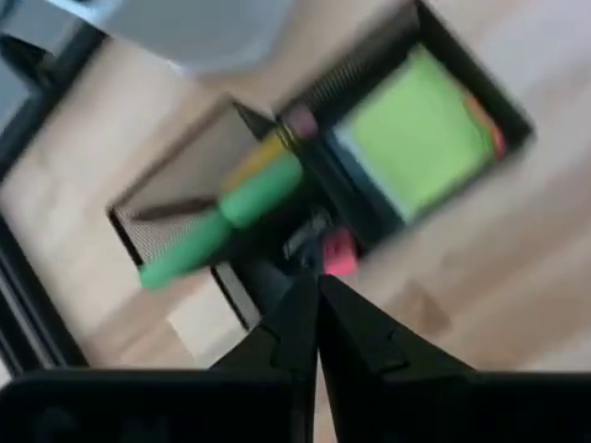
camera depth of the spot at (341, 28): 27.8 cm
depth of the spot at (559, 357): 23.7 cm
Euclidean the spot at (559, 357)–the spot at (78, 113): 42.1 cm
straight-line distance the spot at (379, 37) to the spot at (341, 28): 5.0 cm
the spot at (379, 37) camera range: 23.9 cm
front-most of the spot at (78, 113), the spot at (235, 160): The spot at (235, 160)
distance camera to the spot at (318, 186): 24.4 cm
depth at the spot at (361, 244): 23.4 cm
